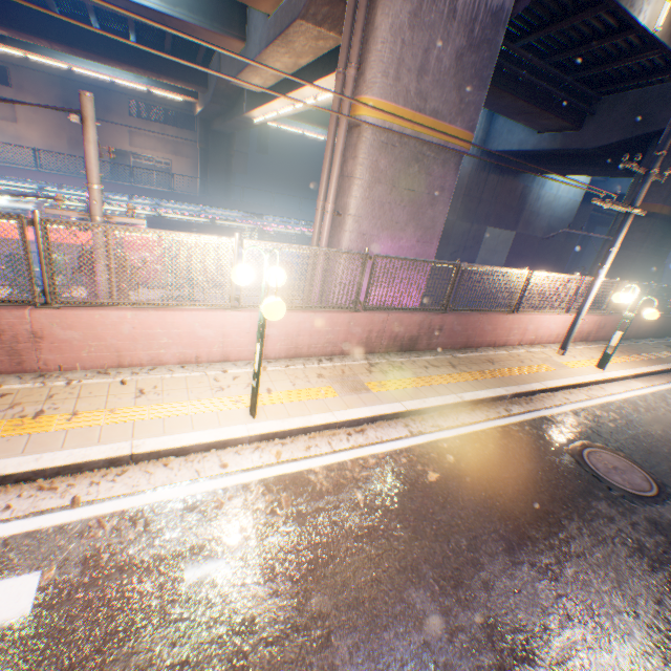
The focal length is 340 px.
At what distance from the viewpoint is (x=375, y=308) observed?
708cm

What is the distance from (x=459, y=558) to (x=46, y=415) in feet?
17.2

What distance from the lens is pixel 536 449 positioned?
5.84 m

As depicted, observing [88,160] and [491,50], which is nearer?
[88,160]

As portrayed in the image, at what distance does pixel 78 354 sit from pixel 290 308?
11.0 feet

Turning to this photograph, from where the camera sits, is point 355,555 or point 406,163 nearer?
point 355,555

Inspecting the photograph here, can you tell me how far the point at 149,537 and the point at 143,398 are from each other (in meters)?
2.11

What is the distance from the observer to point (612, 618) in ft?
11.2

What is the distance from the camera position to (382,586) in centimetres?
329

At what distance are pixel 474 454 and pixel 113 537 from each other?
4885 millimetres

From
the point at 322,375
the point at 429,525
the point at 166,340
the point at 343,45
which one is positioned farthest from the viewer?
the point at 343,45

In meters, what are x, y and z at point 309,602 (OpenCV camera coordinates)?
(-0.23, 2.42, 3.05)

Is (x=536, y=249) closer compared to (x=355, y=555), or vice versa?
(x=355, y=555)

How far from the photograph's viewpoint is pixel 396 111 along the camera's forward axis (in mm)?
7141

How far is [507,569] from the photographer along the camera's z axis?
12.1 ft

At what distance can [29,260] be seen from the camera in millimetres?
4270

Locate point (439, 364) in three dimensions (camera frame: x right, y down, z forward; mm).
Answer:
(2449, 677, 7875)

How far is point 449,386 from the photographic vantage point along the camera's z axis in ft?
22.8

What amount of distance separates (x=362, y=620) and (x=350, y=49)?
382 inches

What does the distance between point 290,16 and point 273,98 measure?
6568 millimetres

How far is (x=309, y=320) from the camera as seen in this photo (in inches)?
257

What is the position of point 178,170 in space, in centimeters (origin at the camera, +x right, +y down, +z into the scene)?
(-1911, -2013, 4091)

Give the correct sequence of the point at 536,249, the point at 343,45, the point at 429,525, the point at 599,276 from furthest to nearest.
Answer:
the point at 536,249
the point at 599,276
the point at 343,45
the point at 429,525
